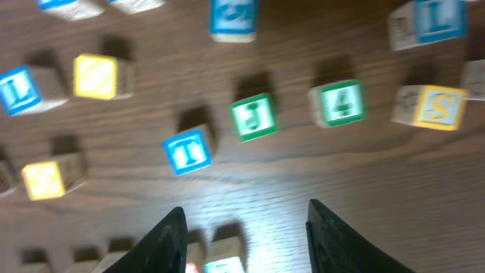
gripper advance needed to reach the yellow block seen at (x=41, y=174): 3.9 inches
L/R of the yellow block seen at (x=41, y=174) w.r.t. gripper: Left
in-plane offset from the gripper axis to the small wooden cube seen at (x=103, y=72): 4.1 inches to the left, 1.5 inches up
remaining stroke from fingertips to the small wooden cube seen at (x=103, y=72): 4.6 inches
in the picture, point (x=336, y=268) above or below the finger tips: Below
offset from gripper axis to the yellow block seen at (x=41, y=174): 6.6 inches to the left, 1.7 inches down
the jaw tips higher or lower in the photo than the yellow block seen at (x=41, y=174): Lower
